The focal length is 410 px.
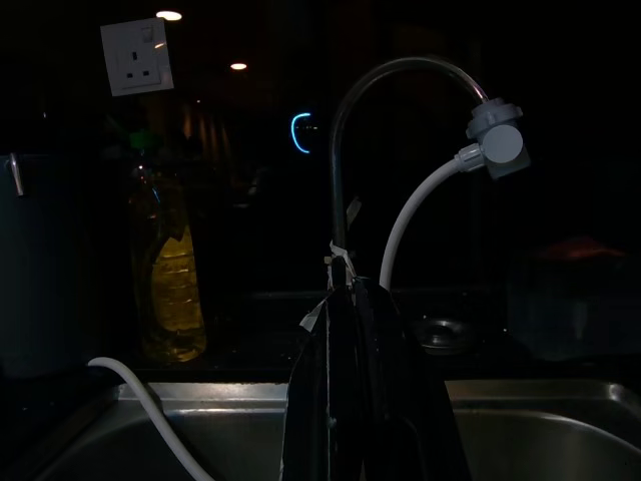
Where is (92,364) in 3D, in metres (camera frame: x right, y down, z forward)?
(-0.260, 0.148, 0.447)

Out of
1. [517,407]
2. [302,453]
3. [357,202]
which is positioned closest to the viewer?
[302,453]

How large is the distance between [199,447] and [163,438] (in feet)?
0.123

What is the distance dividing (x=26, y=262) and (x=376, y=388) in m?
0.466

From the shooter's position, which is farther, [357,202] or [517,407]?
[357,202]

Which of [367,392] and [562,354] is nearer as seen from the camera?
[367,392]

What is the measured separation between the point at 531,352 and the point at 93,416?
0.459 metres

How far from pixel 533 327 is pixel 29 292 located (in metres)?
0.529

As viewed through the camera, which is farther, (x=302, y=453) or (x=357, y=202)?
(x=357, y=202)

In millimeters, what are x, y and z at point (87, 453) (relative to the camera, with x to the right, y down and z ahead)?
(-221, 207, 371)

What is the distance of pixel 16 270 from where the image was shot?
40.9cm

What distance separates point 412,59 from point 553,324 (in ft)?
0.955

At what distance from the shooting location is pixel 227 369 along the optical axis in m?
0.441

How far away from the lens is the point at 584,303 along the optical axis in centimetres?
38.7

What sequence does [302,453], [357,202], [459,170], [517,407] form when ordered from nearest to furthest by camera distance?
1. [302,453]
2. [459,170]
3. [517,407]
4. [357,202]

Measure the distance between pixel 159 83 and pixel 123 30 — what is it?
0.072m

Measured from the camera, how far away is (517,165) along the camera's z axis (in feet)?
1.007

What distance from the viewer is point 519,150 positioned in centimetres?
29.1

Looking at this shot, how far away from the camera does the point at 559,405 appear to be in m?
0.375

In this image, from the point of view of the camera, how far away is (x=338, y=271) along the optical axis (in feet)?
1.261

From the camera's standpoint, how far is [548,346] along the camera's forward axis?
404 mm

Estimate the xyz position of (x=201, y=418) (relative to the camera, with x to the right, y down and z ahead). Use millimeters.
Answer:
(-127, 193, 414)

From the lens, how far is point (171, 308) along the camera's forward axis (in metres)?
0.463
